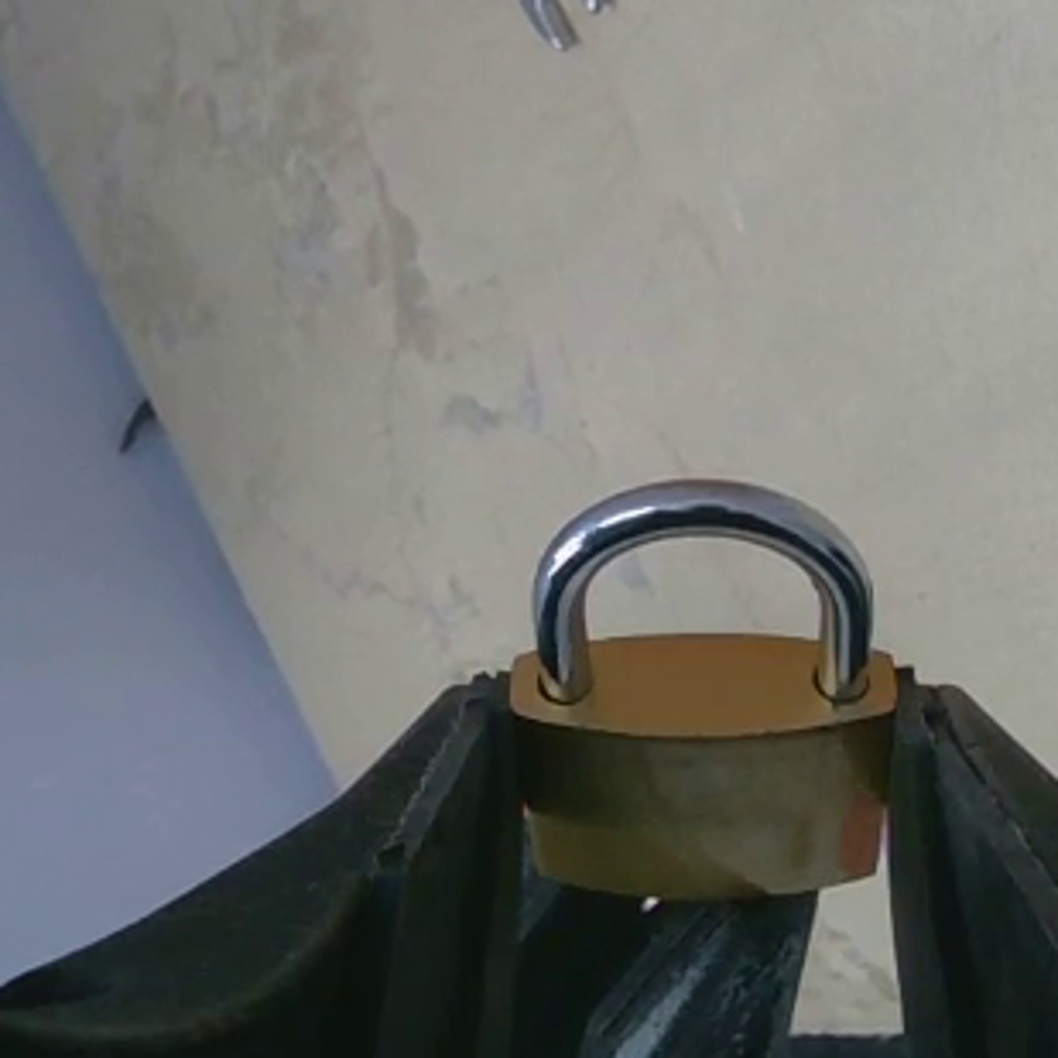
Input: Which way, up or down in the image, would the brass padlock have to slide to end up at the silver shackle?
Output: Up.
Input: Would the gripper, opening to 80 mm, be too small for the brass padlock? Yes or no?
Output: No.
